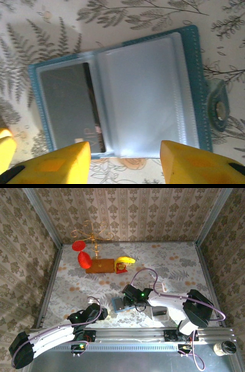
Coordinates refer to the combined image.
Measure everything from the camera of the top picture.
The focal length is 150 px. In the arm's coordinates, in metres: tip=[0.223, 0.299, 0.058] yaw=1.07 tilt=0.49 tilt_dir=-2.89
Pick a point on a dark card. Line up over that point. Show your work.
Dark card: pixel (65, 103)
Going straight down, the gripper lands at: (139, 129)
Offset right in the picture ≈ -0.072 m
Offset up in the picture ≈ 0.020 m
Picture right, in the arm's axes = (cos(yaw), sin(yaw)) = (cos(1.07), sin(1.07)) = (0.480, 0.877)
Picture up, in the arm's axes = (-sin(yaw), cos(yaw)) = (-0.877, 0.480)
Move = offset right * picture right + offset up * picture up = -0.072 * (0.480, 0.877) + 0.020 * (-0.877, 0.480) = (-0.052, -0.054) m
New position = tip + move = (0.223, 0.299) + (-0.052, -0.054) = (0.171, 0.245) m
Length of the move = sqrt((-0.052)^2 + (-0.054)^2) = 0.075 m
Lined up before moving (within 0.02 m)? 0.075 >= 0.02, so no
